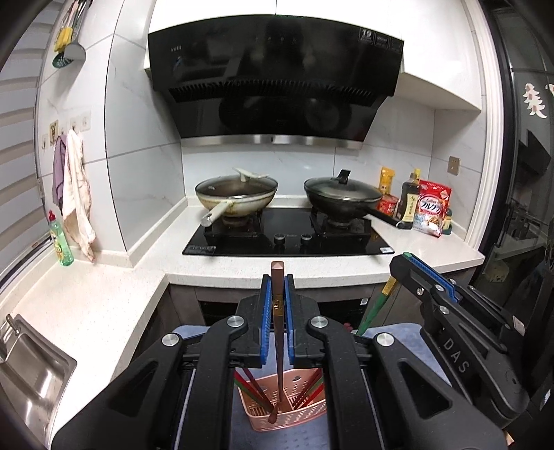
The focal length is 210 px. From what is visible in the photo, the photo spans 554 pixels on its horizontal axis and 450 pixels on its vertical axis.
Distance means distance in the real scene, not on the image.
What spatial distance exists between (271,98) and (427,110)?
94.2 centimetres

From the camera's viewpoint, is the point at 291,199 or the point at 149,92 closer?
the point at 149,92

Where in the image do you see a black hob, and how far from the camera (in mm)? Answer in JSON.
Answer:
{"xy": [287, 239], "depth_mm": 780}

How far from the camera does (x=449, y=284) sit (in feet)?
0.358

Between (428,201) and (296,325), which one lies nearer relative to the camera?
(296,325)

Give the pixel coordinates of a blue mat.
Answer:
[398,332]

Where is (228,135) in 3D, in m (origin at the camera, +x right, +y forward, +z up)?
(-0.228, 0.901, 0.408)

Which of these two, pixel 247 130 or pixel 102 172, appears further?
pixel 247 130

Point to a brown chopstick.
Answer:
(277,332)

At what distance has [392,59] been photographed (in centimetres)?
48.9

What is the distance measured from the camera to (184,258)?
652 mm

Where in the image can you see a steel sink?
[31,363]

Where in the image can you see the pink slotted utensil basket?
[287,417]

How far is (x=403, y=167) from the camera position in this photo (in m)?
1.054

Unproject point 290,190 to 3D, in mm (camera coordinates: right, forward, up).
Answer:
(66, 1100, 178)

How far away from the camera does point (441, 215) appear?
0.796 meters

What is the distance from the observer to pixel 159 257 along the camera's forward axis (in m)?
0.639

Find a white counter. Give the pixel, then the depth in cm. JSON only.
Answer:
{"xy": [104, 294], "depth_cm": 43.9}

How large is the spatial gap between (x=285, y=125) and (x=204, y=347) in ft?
3.070

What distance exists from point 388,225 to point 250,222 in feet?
2.116

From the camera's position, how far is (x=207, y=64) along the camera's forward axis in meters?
0.533

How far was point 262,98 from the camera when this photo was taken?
0.752 m

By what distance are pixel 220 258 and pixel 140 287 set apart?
0.275 m
